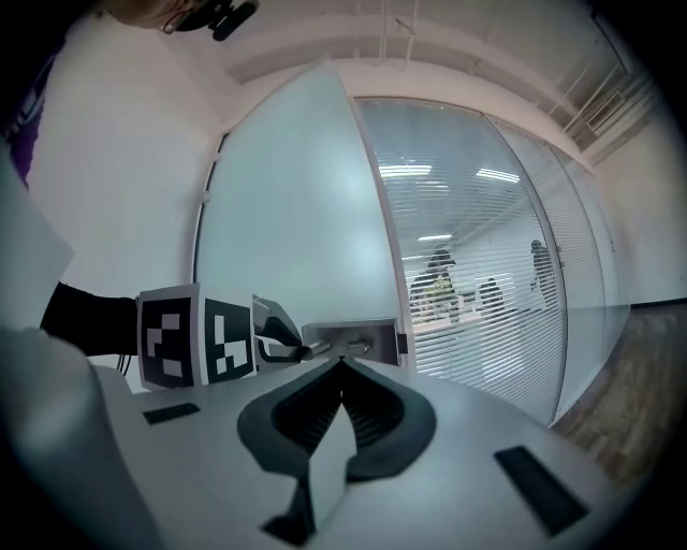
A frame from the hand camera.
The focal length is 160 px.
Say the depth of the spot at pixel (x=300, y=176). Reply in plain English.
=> Roughly 665 mm from the viewpoint.
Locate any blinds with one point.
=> (x=483, y=215)
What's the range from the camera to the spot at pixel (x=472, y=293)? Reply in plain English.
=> Looks like 540 mm.
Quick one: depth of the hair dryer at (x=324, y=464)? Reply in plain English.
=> This photo doesn't show any hair dryer.
